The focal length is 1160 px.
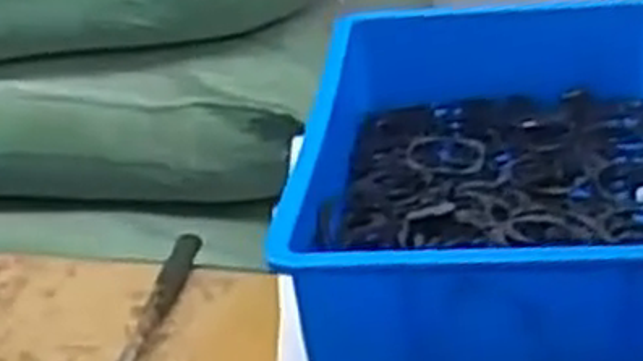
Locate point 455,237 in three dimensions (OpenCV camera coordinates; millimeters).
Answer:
(89, 38, 769)

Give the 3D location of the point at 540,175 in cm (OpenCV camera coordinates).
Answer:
(16.0, -0.4, 84.8)

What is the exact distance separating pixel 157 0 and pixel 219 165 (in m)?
0.28

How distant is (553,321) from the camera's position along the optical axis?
641 millimetres

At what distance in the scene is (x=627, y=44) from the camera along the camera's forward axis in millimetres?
975

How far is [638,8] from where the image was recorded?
975mm

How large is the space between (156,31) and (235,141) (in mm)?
212

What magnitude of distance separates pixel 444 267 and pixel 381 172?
214mm

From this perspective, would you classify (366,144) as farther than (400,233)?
Yes

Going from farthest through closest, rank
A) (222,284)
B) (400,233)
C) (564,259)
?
(222,284) → (400,233) → (564,259)

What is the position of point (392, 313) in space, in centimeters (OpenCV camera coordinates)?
(3.9, 7.4, 63.9)

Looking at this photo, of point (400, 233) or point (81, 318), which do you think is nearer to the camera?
point (400, 233)

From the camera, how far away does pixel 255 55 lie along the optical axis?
70.45 inches

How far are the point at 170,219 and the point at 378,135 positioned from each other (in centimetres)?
100.5

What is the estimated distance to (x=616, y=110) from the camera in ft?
3.10

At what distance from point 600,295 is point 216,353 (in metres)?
0.40

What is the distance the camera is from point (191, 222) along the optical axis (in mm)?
1888

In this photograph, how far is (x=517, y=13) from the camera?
998 millimetres

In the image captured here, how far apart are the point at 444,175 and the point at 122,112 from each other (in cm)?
109.3

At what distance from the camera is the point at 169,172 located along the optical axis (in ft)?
6.10

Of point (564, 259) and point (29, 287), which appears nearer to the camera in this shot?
point (564, 259)

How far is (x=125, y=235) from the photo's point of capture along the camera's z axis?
76.08 inches

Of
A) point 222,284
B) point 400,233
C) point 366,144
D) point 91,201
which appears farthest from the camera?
point 91,201
